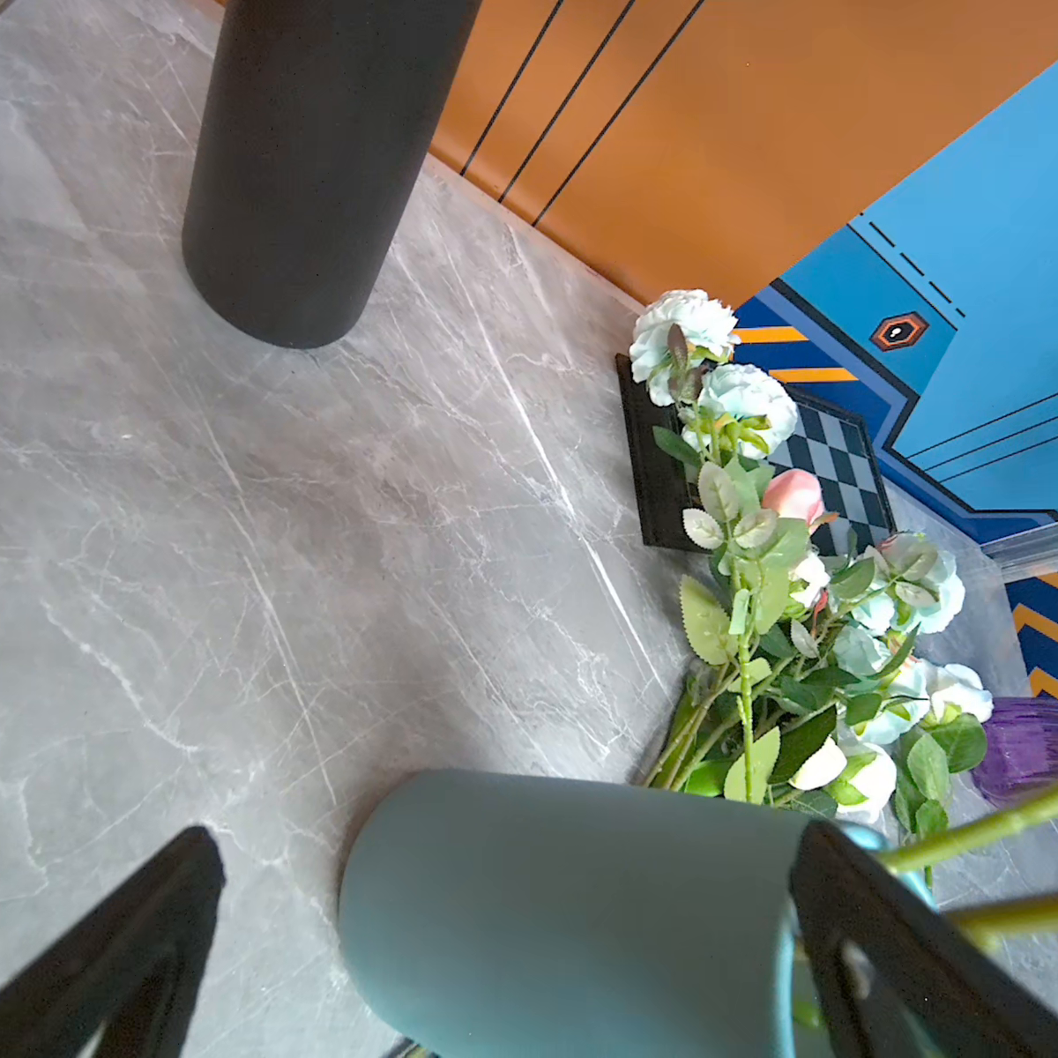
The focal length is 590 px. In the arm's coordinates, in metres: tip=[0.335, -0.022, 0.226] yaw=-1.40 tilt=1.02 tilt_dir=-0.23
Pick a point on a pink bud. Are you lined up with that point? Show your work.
Pink bud: pixel (791, 494)
Spot straight below the gripper: (251, 829)
Gap right in the image ~ 0.313 m
Gap up in the image ~ 0.200 m
Image right, in the arm's axes = (cos(yaw), sin(yaw)) = (cos(-1.40), sin(-1.40)) = (0.170, -0.985)
Image up, in the arm's axes = (-sin(yaw), cos(yaw)) = (0.985, 0.170)
Move = gap right * image right + gap up * image up = 0.313 * (0.170, -0.985) + 0.200 * (0.985, 0.170) = (0.250, -0.274) m
Target = tip + move = (0.335, -0.022) + (0.250, -0.274) = (0.585, -0.296) m
Distance to move = sqrt(0.250**2 + (-0.274)**2) = 0.371 m
Lined up (within 0.02 m)? 0.371 >= 0.02, so no
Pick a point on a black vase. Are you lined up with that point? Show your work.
Black vase: pixel (332, 75)
Spot straight below the gripper: (251, 829)
Gap right in the image ~ -0.042 m (as if seen from straight overhead; perspective puts the point's pixel right of the landing spot)
Gap up in the image ~ 0.235 m
Image right, in the arm's axes = (cos(yaw), sin(yaw)) = (cos(-1.40), sin(-1.40)) = (0.170, -0.985)
Image up, in the arm's axes = (-sin(yaw), cos(yaw)) = (0.985, 0.170)
Move = gap right * image right + gap up * image up = -0.042 * (0.170, -0.985) + 0.235 * (0.985, 0.170) = (0.224, 0.081) m
Target = tip + move = (0.335, -0.022) + (0.224, 0.081) = (0.559, 0.059) m
Distance to move = sqrt(0.224**2 + 0.081**2) = 0.238 m
Lined up (within 0.02 m)? 0.238 >= 0.02, so no
